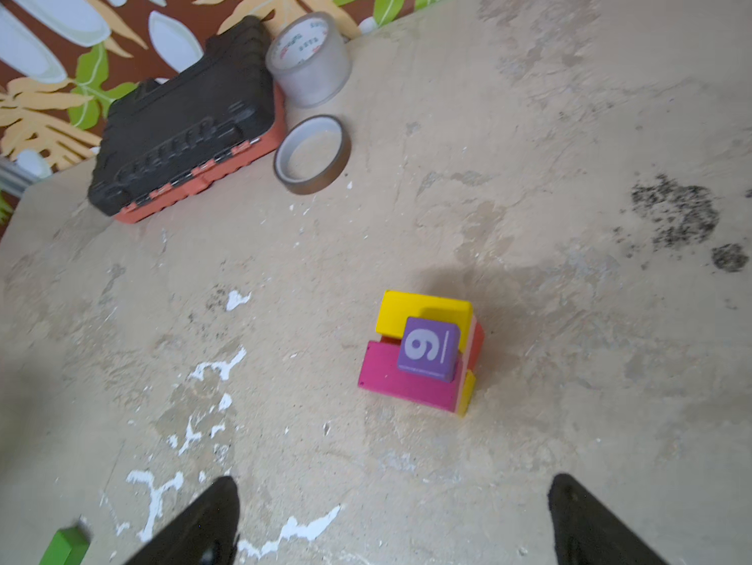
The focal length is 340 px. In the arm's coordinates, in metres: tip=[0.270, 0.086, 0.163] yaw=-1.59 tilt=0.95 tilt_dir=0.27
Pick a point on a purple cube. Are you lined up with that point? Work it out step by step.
Purple cube: pixel (430, 339)
Going straight down, the gripper lands at: (473, 479)
Gap right in the picture: about -0.005 m
Gap up in the picture: about 0.067 m
Picture right, in the arm's axes = (cos(yaw), sin(yaw)) = (cos(-1.59), sin(-1.59)) = (-0.019, -1.000)
Picture up, in the arm's axes = (-sin(yaw), cos(yaw)) = (1.000, -0.019)
Move = gap right * picture right + gap up * picture up = -0.005 * (-0.019, -1.000) + 0.067 * (1.000, -0.019) = (0.067, 0.004) m
New position = tip + move = (0.270, 0.086) + (0.067, 0.004) = (0.337, 0.090) m
Distance to move = sqrt(0.067^2 + 0.004^2) = 0.067 m
Lined up (within 0.02 m)? 0.067 >= 0.02, so no
